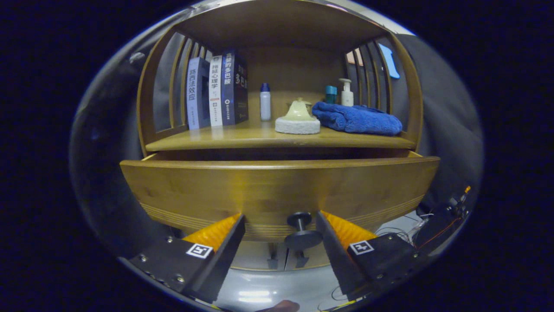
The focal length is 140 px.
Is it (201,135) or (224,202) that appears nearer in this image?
(224,202)

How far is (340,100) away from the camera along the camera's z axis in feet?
1.553

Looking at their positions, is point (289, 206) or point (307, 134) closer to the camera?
point (289, 206)

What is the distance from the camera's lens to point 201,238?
0.276ft

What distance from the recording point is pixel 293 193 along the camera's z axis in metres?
0.136

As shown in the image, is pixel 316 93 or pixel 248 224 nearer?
pixel 248 224

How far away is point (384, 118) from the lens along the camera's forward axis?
0.223 m

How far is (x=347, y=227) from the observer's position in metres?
0.104

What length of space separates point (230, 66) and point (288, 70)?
247 millimetres

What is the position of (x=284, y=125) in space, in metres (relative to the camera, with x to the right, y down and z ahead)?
(0.007, -0.064, 0.212)

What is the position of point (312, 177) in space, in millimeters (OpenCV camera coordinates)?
(30, 17, 131)

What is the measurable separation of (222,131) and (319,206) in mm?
224

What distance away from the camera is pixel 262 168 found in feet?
0.412

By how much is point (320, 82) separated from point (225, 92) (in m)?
0.363

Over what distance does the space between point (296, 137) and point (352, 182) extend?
10.2 centimetres

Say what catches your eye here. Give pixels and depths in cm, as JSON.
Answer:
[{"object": "countertop", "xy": [243, 139], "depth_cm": 18.6}, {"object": "white bottle", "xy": [265, 103], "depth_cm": 38.9}, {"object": "drawer", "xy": [277, 191], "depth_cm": 13.4}, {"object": "blue towel", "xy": [357, 119], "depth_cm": 22.0}]

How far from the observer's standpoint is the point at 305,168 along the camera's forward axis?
12.7 cm

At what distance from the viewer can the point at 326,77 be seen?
0.447 meters
